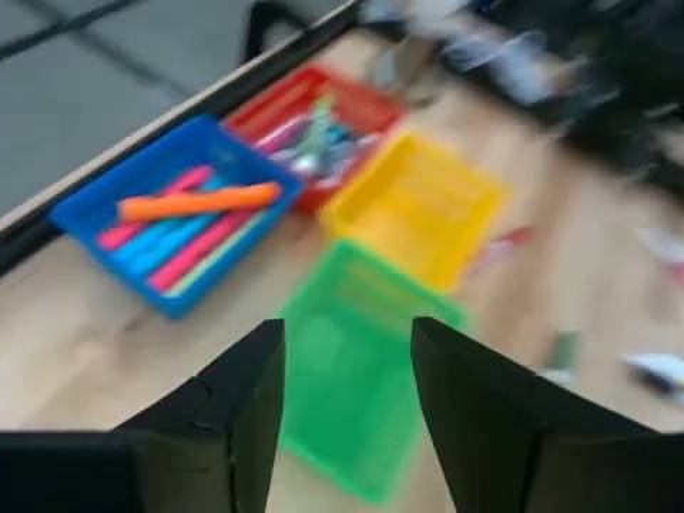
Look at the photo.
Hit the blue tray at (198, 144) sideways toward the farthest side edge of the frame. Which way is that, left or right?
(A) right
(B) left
(A) right
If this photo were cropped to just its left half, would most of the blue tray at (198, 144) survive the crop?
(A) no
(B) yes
(B) yes
